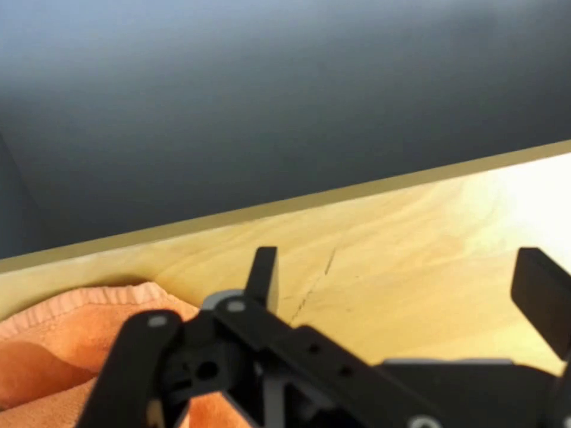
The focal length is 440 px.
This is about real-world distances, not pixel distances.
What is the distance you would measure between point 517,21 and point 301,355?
0.55m

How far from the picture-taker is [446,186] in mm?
285

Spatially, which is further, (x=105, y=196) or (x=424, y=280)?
(x=105, y=196)

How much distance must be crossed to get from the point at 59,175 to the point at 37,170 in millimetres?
23

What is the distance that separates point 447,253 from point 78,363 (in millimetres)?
262

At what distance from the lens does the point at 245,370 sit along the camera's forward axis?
0.12 m

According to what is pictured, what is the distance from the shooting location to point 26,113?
1.611ft

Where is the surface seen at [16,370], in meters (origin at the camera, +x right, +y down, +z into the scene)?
(-0.176, 0.103, 0.297)

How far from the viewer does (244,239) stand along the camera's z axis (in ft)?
0.94

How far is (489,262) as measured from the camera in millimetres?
313

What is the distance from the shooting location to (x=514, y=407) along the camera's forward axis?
81mm

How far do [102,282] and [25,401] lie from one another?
0.335 feet

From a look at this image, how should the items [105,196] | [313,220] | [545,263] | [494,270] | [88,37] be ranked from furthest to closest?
[105,196]
[88,37]
[494,270]
[313,220]
[545,263]

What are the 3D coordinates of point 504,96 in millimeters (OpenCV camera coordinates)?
(272, -147, 529)

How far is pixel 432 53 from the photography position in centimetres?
50.4

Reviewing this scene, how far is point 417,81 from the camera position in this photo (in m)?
0.52

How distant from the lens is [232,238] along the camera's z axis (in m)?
0.29

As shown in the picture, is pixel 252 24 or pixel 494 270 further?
pixel 252 24

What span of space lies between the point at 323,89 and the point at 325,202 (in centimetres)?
26.3

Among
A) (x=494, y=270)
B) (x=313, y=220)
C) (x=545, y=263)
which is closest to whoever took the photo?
(x=545, y=263)

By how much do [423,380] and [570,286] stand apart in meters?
0.07

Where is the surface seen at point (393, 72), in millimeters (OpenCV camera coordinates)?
(127, -167, 508)

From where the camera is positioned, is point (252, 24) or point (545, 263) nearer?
point (545, 263)
